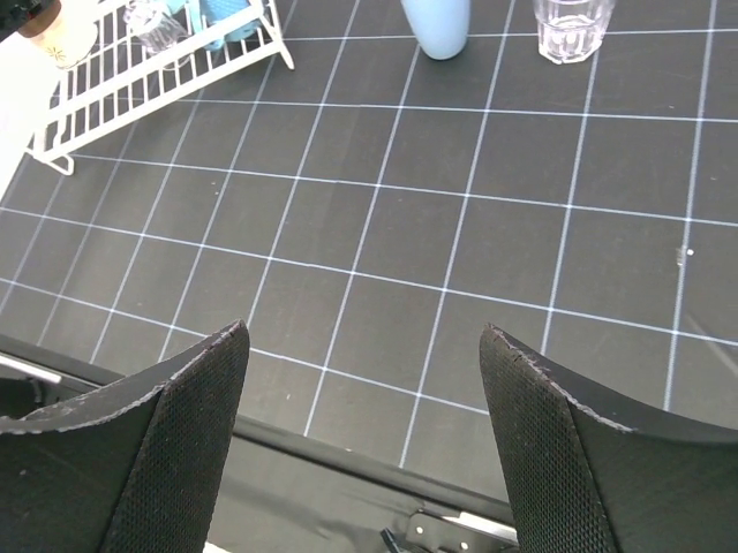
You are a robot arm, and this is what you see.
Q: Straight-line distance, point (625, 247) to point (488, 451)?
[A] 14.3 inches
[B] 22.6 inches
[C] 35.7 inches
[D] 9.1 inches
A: D
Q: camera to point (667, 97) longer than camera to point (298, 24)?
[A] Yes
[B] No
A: B
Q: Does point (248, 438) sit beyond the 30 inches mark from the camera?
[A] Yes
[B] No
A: B
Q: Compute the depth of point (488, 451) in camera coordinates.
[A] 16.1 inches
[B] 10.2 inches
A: A
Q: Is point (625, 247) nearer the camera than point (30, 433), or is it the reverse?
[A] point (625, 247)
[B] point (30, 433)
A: B
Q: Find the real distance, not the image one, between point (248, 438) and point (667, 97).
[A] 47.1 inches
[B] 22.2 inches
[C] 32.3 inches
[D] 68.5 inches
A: B
